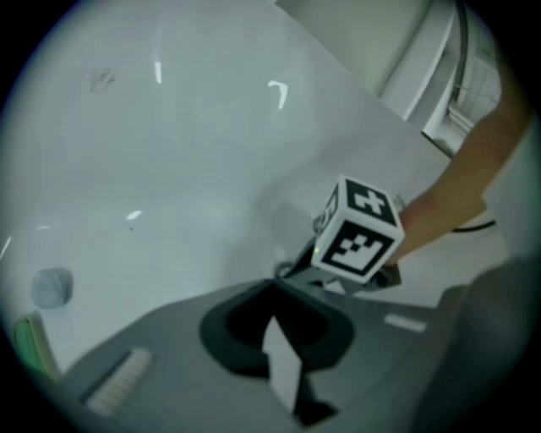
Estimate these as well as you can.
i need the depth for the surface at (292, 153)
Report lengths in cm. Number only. 26
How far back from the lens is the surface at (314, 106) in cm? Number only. 22
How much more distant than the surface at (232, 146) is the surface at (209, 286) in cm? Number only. 5
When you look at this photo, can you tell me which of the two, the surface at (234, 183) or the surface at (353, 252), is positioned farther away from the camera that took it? surface at (234, 183)
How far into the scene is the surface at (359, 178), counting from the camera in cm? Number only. 27
